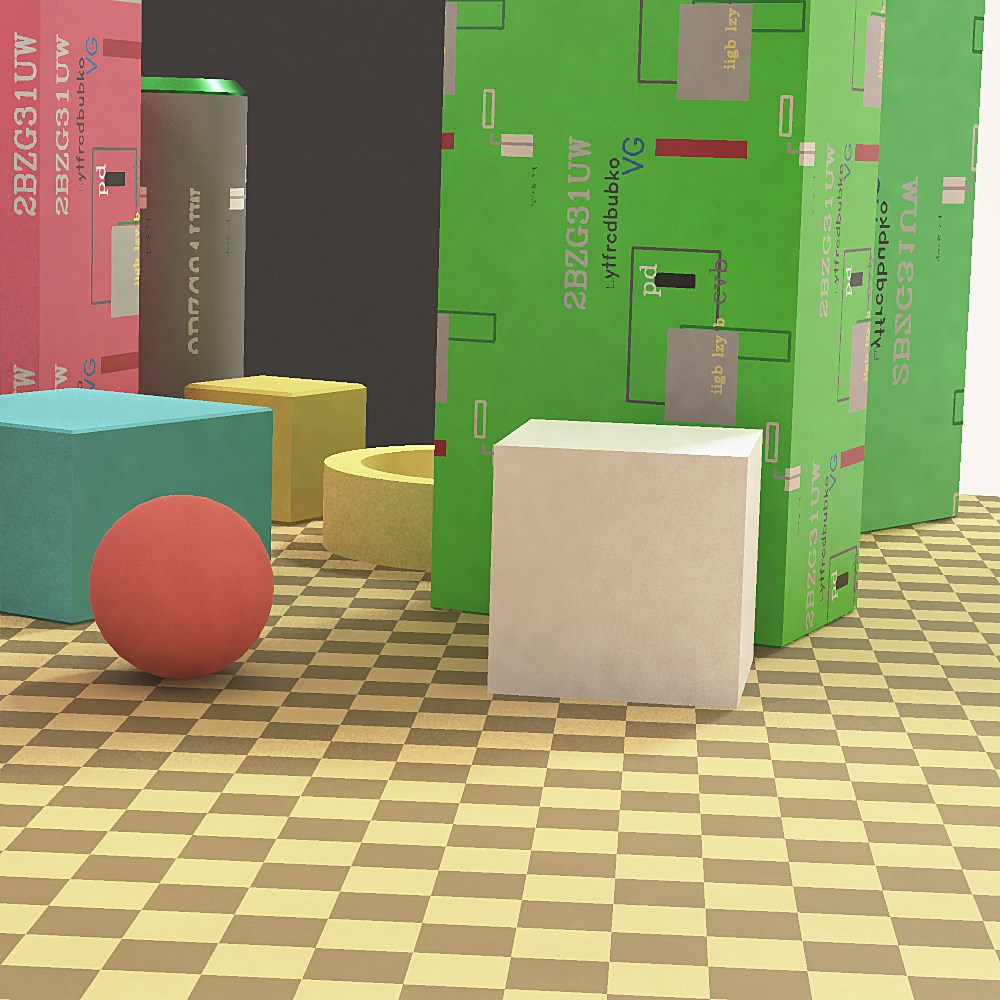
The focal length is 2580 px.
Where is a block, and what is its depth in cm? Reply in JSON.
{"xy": [624, 562], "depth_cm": 54.6}
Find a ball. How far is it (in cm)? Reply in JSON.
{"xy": [181, 586], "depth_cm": 54.0}
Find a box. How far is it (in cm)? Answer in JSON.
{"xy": [107, 473], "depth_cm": 62.1}
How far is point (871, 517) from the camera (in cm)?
80.0
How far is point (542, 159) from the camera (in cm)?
62.3
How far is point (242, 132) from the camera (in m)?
0.839
